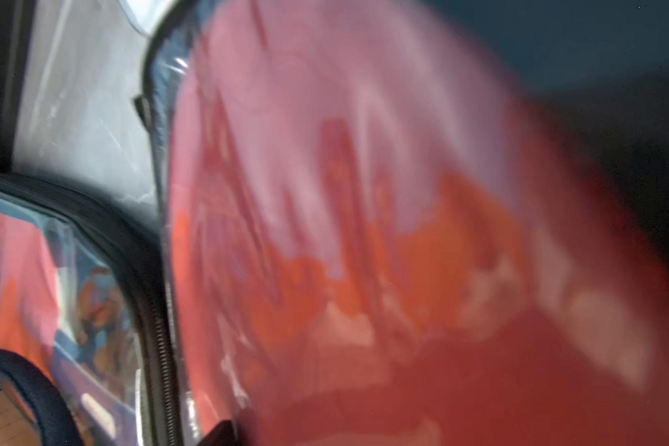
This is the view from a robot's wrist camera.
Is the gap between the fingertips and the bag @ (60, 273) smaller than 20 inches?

yep

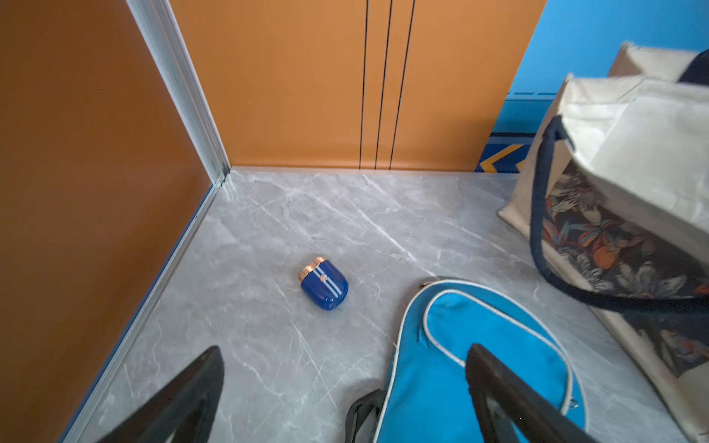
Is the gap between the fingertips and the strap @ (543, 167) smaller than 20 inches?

yep

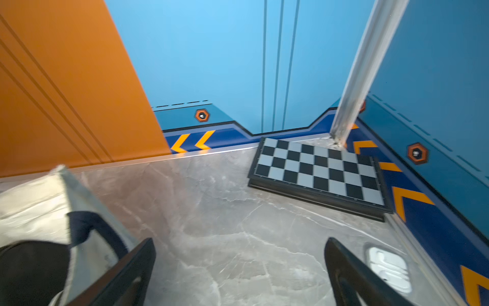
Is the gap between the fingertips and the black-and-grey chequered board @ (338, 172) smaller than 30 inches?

yep

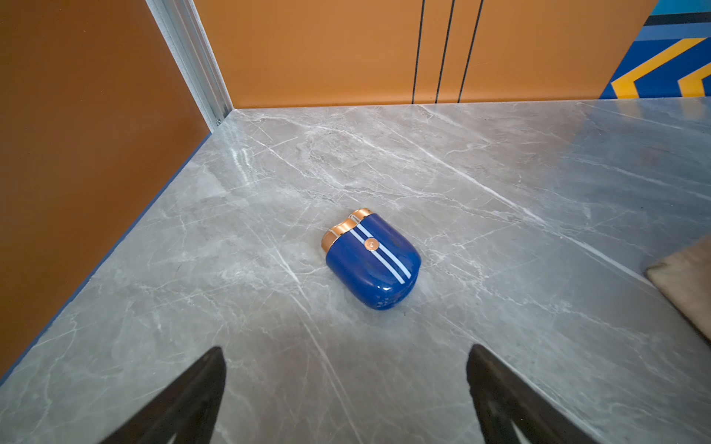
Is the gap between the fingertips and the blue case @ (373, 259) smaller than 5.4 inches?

yep

